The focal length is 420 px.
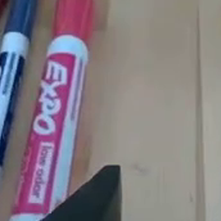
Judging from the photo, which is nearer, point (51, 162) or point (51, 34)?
point (51, 162)

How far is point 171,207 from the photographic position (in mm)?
150

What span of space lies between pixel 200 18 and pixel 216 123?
5.8 cm

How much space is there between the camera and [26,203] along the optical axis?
0.133 meters

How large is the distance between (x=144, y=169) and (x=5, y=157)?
5.2 centimetres

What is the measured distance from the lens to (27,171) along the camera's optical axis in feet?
0.457

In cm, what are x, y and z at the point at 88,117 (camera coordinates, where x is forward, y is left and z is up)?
(16.9, 0.9, -0.3)

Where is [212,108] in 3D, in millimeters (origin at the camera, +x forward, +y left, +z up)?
(172, -43, 1)

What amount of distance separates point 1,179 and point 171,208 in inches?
2.45

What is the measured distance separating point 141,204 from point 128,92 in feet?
0.161

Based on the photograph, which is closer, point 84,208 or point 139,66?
point 84,208

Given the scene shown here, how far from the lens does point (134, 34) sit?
0.192 m

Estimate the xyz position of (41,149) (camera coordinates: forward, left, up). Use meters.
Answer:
(0.142, 0.023, -0.013)

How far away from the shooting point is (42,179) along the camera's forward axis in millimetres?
137

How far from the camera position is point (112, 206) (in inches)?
3.39

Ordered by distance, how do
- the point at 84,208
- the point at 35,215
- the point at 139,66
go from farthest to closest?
the point at 139,66 > the point at 35,215 > the point at 84,208

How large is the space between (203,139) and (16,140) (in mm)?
73

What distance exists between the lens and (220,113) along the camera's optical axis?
0.170 meters

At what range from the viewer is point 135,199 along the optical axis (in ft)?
0.495

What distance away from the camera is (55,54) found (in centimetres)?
16.4

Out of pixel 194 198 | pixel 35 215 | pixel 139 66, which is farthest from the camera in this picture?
pixel 139 66

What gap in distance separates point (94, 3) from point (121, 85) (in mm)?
50

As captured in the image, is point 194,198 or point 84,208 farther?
point 194,198
